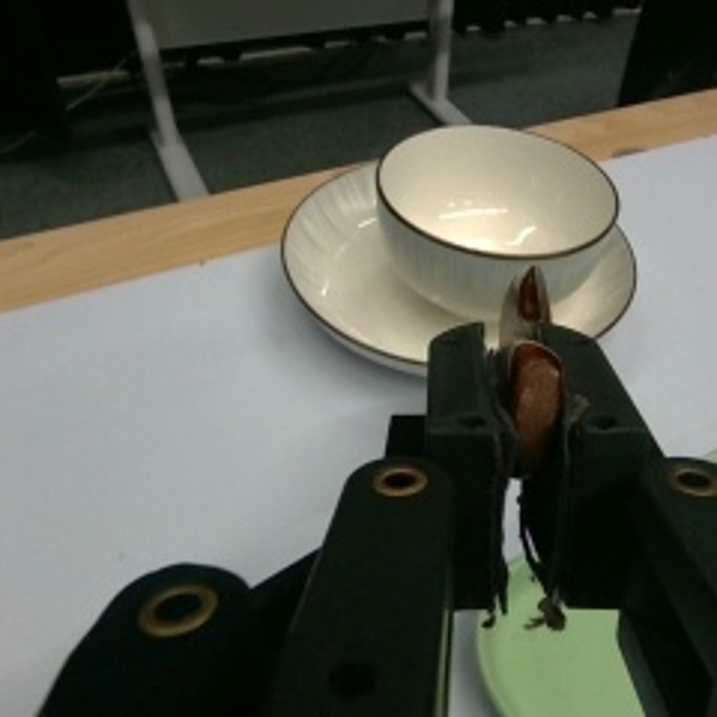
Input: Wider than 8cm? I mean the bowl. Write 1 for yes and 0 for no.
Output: 1
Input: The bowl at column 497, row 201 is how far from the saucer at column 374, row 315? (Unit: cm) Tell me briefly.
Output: Roughly 8.9cm.
